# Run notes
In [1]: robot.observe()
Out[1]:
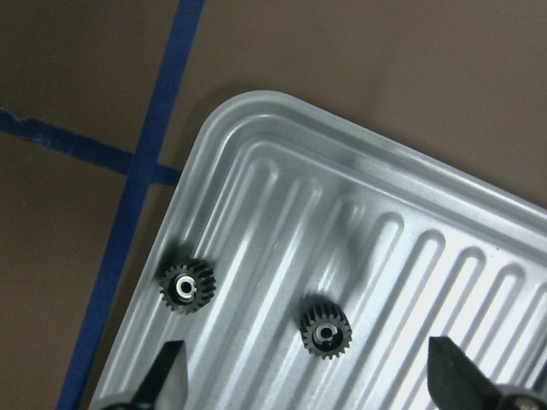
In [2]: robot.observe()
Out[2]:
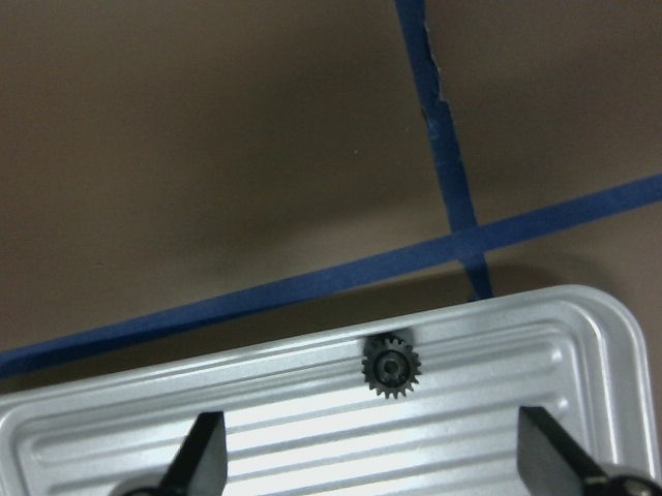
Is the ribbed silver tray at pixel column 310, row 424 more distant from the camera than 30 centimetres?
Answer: no
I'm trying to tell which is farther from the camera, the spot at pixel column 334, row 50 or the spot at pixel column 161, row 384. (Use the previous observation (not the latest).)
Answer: the spot at pixel column 334, row 50
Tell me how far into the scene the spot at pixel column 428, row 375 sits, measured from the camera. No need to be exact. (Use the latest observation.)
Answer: 18 centimetres
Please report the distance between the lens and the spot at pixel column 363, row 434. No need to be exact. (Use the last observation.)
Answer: 19 centimetres
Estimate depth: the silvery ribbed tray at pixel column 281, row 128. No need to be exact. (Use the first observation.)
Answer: 17 centimetres
